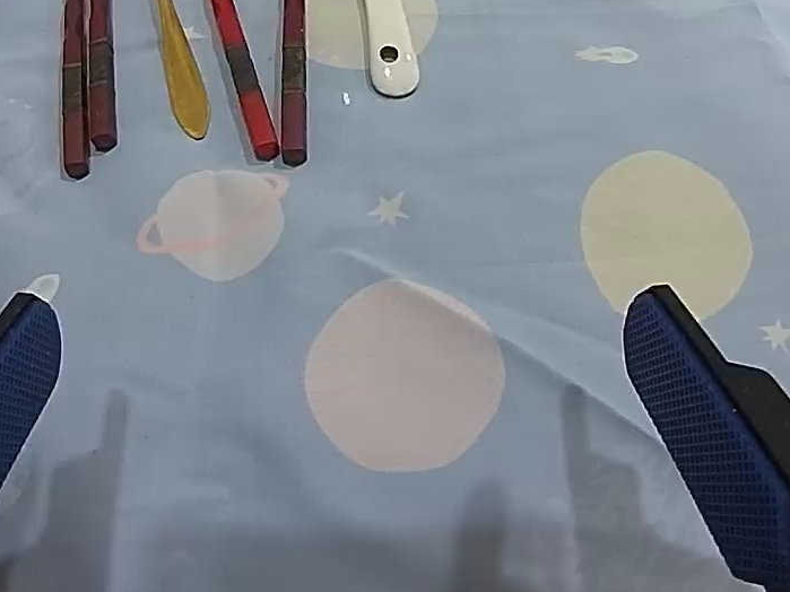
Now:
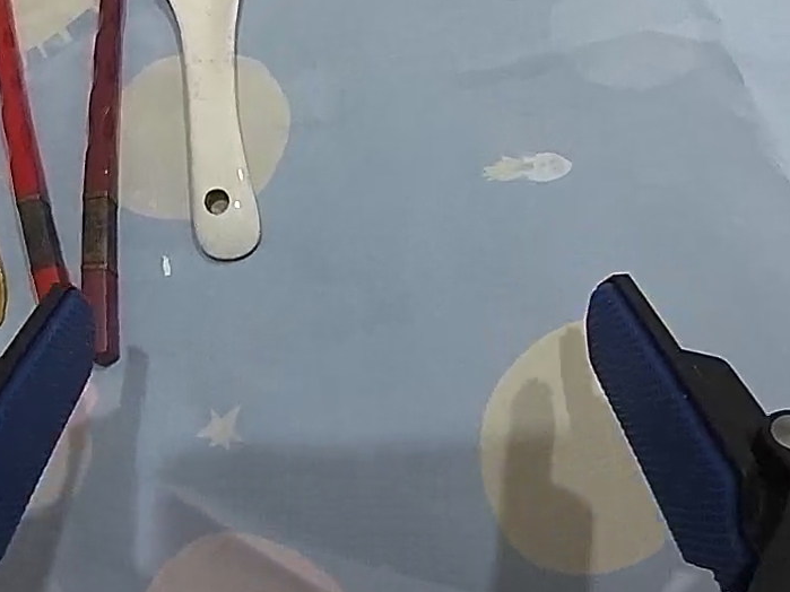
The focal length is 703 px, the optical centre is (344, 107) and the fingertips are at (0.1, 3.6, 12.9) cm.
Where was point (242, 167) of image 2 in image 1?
[407, 35]
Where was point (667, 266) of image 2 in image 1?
[706, 130]
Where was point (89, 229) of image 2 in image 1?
[288, 68]
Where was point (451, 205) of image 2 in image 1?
[553, 75]
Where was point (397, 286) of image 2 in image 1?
[518, 121]
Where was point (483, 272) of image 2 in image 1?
[577, 118]
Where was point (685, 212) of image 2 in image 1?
[718, 97]
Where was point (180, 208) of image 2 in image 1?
[357, 61]
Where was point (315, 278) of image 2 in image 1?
[458, 114]
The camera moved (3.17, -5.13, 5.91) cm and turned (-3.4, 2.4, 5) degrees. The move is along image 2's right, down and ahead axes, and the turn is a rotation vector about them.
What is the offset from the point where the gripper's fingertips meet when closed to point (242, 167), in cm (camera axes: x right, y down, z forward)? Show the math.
Same point in image 1: (407, 35)
Lens distortion: small
Without the rotation = (407, 35) rotated by (3.4, -2.4, -5) degrees = (369, -11)
Parallax in y = -11 − 167 = -178 px
Pixels from centre = -11 − 107 = -118 px
Depth = (focal length × move down − pixels from centre × move ahead) / parallax = (703 × (-5.13) − (-118) × 5.91) / (-178) = (-3606.39 − (-697.38)) / (-178) = -2909.01 / (-178) = 16.3 cm
Right of the camera = (x − centre x) × depth / focal length = (242 − 344) × 16.3 / 703 = -2.4 cm
Down from the camera = (y − centre y) × depth / focal length = (167 − 107) × 16.3 / 703 = 1.4 cm
Offset = (right, down, depth) − fingertips = (-2.4, 1.4, 16.3) − (0.1, 3.6, 12.9) = (-2.5, -2.2, 3.4) cm
Is that point where the fingertips would close? no
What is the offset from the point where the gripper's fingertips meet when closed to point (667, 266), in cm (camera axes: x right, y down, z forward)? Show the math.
Same point in image 1: (706, 130)
Lens distortion: too large to triangulate
Estimated depth ≈ 14.4 cm
Right of the camera ≈ 7.3 cm
Down from the camera ≈ 3.6 cm
Offset = (right, down, depth) − fingertips = (7.3, 3.6, 14.4) − (0.1, 3.6, 12.9) = (7.2, 0.0, 1.5) cm
Is that point where the fingertips would close? no
